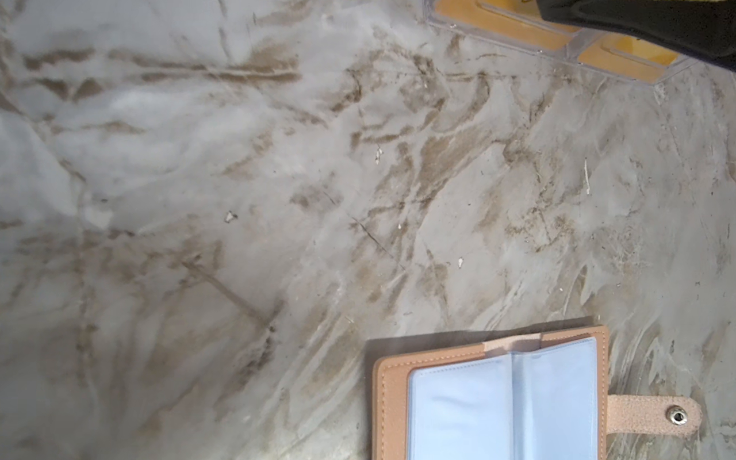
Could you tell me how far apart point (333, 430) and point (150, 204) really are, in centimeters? 9.4 cm
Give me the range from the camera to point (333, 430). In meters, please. 0.135 m
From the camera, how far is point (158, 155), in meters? 0.114 m
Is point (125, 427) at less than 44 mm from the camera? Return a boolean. false
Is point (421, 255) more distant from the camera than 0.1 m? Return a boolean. true
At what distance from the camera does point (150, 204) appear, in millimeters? 111 mm
